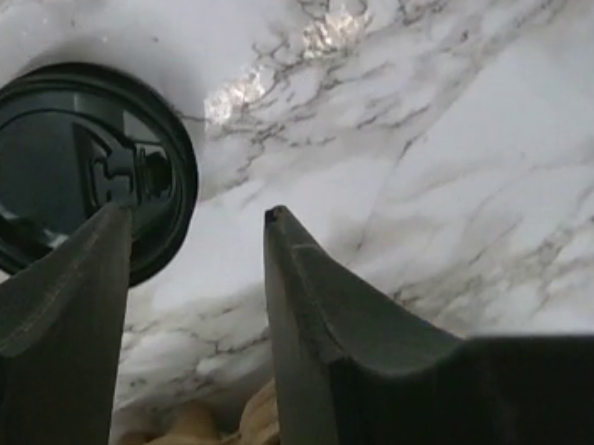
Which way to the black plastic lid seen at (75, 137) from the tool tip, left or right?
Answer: Left.
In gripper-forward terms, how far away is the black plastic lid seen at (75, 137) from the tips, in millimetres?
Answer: 77 mm.
